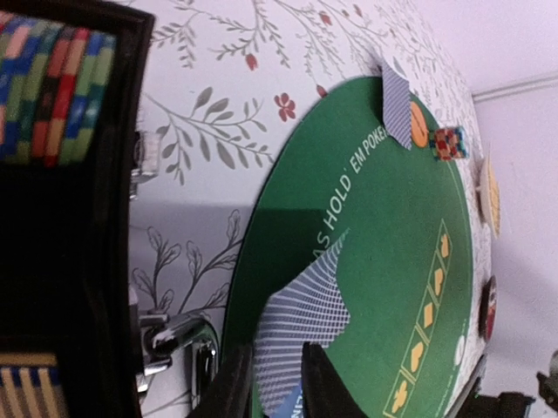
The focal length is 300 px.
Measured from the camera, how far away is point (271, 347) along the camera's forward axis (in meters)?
0.128

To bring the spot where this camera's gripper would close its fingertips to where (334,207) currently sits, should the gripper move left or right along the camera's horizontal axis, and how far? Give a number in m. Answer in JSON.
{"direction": "right", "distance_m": 0.034}

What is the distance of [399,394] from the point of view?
0.222m

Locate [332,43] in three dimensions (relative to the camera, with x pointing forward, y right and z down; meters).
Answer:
(0.198, 0.042, -0.122)

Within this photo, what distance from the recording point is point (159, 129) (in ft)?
0.357

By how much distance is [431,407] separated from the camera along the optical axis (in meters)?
0.285

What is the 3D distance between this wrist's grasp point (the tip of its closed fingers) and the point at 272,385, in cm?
4.5

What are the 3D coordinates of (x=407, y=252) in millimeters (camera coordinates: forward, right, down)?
(237, 113, 40)

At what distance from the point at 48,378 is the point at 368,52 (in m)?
0.296

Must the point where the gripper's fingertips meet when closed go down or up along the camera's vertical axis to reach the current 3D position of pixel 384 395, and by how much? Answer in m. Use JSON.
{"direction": "down", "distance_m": 0.107}

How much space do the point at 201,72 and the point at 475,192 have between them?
1.861ft

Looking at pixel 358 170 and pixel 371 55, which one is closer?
pixel 358 170

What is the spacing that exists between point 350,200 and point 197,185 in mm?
103

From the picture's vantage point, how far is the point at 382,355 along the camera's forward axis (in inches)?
7.88

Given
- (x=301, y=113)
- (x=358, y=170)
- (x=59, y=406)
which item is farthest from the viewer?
(x=358, y=170)

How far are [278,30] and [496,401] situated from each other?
2.466 feet

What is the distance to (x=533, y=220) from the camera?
57.0cm

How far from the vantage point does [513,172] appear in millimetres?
618

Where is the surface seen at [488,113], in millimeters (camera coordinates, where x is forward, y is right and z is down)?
(672, 605, -262)

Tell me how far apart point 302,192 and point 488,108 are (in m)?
0.831

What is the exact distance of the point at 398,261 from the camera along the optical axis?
22.3 centimetres

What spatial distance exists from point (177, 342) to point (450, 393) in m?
0.472

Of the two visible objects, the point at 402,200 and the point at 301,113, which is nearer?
the point at 301,113

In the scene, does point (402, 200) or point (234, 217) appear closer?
point (234, 217)

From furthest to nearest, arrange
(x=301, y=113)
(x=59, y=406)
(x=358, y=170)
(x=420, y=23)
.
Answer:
1. (x=420, y=23)
2. (x=358, y=170)
3. (x=301, y=113)
4. (x=59, y=406)

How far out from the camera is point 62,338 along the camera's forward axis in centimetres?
6.0

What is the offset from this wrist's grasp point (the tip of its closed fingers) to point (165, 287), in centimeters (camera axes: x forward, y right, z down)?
(1.0, -4.2, -2.1)
